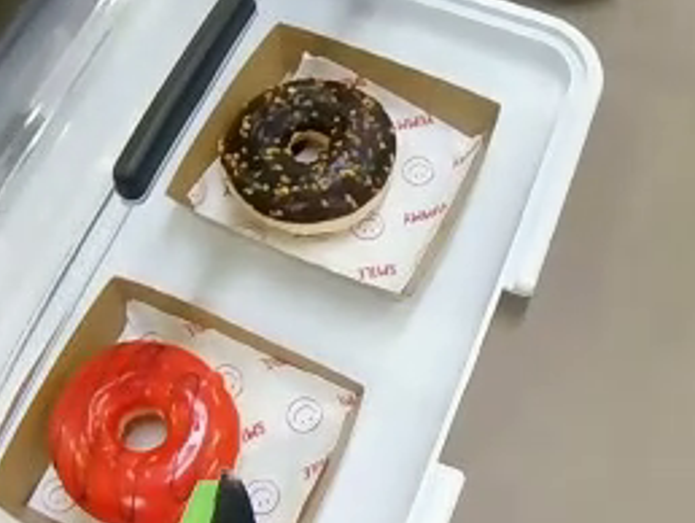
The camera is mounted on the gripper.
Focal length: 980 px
> What's the range from the camera to the spot at pixel column 92, row 494, in centimetres? Reply in plain English.
The distance between the lens and the spot at pixel column 92, row 494 is 43.3 cm.
> Is the spot at pixel column 461, row 483 nearer to the camera than the spot at pixel column 647, row 141, or the other way round? Reply in plain English.
Between the spot at pixel column 461, row 483 and the spot at pixel column 647, row 141, the nearer to the camera turns out to be the spot at pixel column 461, row 483.
> How far away from the viewer does the spot at pixel column 647, row 462 sit, in centimetres? Reply in plain English.
The estimated depth of the spot at pixel column 647, row 462 from the camera is 47.5 cm.
> Give me the range from the camera to the spot at pixel column 165, row 270. I need it in centimetres. Reply in plain English.
The depth of the spot at pixel column 165, row 270 is 51.7 cm.
